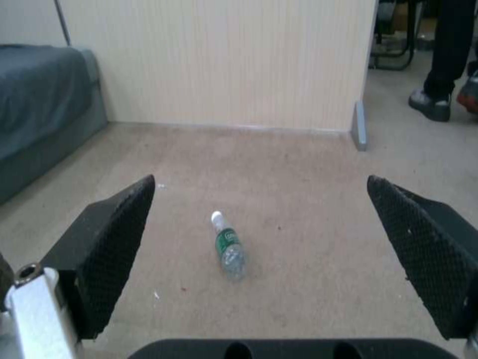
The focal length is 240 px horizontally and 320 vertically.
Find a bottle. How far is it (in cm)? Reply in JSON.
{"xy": [229, 250], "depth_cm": 52.8}
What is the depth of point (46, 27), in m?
1.132
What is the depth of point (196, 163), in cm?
93.8
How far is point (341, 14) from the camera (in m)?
0.901
